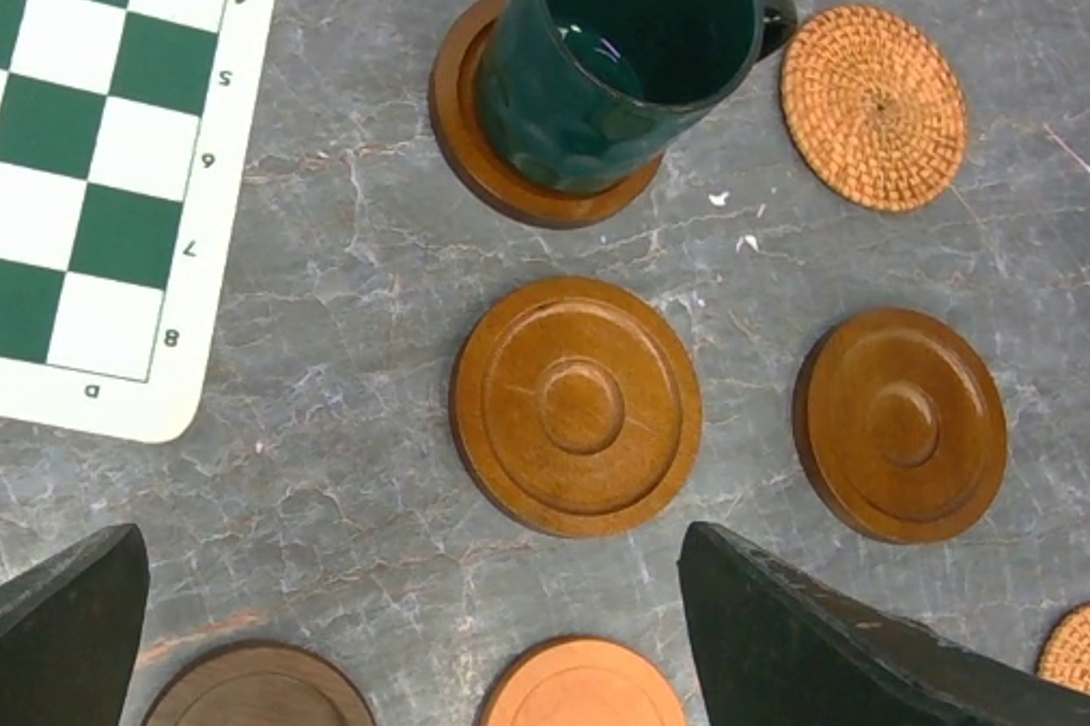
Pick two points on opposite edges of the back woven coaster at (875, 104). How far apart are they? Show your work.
True size ≈ 10.6 cm
Opposite edges: (814, 17), (933, 196)
Apparent size = √((933 − 814)² + (196 − 17)²) = 215 px
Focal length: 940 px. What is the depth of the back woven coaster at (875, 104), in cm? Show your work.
Distance = focal length × true size ÷ apparent size = 940 × 10.6 ÷ 215 = 46.3 cm
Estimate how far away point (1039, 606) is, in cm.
43.9
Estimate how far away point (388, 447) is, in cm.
37.2
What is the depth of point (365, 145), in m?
0.390
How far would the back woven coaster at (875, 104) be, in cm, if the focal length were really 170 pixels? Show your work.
Distance = focal length × true size ÷ apparent size = 170 × 10.6 ÷ 215 = 8.4 cm
